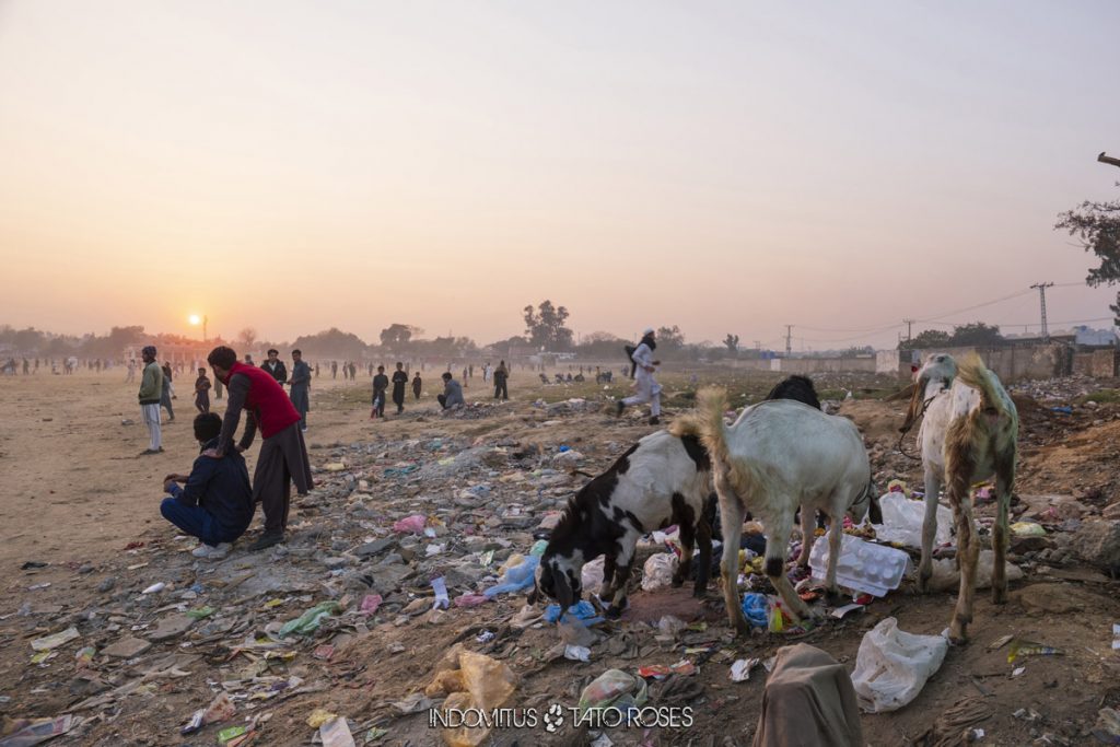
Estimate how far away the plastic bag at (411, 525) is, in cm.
743.4
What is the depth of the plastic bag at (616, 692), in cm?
357.4
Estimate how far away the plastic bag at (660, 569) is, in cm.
505.1
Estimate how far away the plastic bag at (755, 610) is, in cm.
419.5
